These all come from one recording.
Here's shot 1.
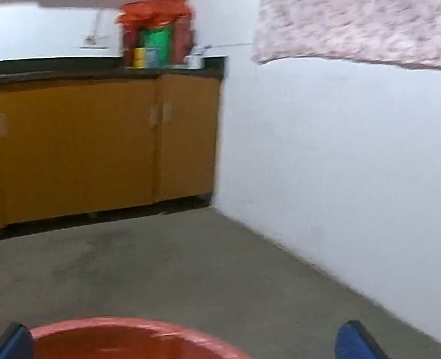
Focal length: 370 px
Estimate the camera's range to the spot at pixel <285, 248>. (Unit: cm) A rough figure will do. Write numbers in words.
One hundred sixty-four centimetres.
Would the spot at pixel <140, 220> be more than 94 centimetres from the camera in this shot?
Yes.
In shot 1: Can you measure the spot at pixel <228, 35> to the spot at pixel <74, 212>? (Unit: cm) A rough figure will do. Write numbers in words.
One hundred twenty-two centimetres.
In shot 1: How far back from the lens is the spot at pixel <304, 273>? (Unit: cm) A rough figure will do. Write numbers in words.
One hundred forty-four centimetres.
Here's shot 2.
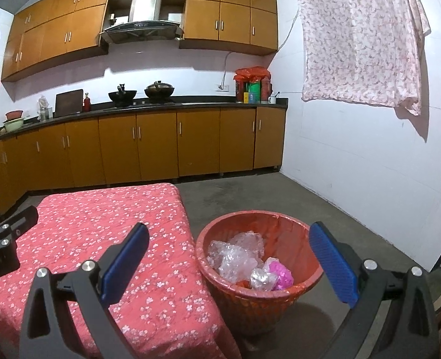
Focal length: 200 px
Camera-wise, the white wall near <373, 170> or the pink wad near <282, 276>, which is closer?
The pink wad.
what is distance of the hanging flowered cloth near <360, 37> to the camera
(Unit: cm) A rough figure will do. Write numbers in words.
Eighty-eight centimetres.
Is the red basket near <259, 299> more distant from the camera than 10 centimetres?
Yes.
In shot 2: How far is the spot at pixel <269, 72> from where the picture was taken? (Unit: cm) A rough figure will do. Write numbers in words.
Two hundred eleven centimetres.
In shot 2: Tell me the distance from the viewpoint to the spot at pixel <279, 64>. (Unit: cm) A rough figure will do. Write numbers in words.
One hundred eighty-eight centimetres.
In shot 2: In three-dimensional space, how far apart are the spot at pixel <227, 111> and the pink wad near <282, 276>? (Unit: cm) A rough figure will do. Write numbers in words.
One hundred sixty-five centimetres.
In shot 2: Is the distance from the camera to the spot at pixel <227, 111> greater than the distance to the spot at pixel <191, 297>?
Yes.
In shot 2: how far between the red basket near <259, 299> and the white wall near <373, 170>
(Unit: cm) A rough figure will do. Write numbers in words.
One hundred twenty-seven centimetres.
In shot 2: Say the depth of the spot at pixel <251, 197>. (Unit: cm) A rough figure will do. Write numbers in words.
One hundred sixty-five centimetres.
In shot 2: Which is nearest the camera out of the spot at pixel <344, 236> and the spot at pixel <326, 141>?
The spot at pixel <344, 236>.
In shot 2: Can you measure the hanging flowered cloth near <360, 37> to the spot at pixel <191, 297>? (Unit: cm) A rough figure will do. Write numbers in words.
One hundred seventy-nine centimetres.
